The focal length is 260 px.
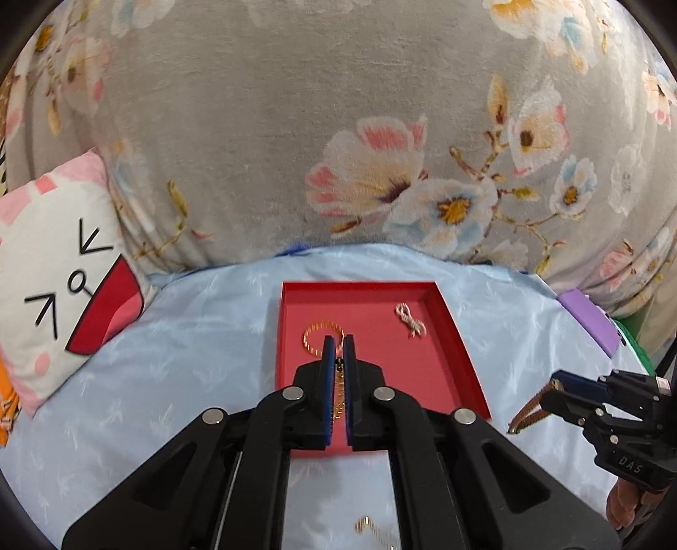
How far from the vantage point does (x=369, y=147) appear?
340 mm

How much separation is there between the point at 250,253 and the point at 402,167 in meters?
0.305

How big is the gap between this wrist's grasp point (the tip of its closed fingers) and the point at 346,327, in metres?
0.257

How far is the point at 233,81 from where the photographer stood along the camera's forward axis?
0.827 ft

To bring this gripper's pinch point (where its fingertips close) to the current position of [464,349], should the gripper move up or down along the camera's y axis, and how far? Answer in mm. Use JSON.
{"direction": "down", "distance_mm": 66}

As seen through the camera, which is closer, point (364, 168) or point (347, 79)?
point (347, 79)

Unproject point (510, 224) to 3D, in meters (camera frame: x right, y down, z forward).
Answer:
(0.361, -0.105, 0.452)

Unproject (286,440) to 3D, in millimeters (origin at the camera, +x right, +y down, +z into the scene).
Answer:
(-16, 50, 66)

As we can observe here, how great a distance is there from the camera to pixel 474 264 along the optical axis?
0.538 metres

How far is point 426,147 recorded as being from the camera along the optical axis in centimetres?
34.2

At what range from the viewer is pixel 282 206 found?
0.407 m

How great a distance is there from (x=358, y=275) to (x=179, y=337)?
1.014ft

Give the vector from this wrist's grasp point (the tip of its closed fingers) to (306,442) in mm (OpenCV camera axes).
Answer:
(-9, 15, -66)

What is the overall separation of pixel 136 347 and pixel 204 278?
0.587 feet

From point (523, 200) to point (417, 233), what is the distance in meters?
0.239

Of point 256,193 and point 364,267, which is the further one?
point 364,267

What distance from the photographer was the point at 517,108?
0.908ft

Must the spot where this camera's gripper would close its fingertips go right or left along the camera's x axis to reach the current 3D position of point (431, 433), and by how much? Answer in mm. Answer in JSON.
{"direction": "right", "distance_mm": 25}

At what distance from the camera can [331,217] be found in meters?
0.432

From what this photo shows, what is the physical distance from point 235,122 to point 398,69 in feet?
0.754

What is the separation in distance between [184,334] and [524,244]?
69.8cm

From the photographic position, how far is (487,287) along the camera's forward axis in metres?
0.461

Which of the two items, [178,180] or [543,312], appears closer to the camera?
[178,180]

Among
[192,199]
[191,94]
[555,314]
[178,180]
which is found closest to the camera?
[191,94]

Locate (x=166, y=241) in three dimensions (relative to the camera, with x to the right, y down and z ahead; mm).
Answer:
(-329, -63, 416)

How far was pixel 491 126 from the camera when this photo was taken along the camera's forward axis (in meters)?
0.306

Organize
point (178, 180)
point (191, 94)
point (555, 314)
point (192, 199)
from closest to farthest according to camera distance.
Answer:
point (191, 94) < point (178, 180) < point (192, 199) < point (555, 314)
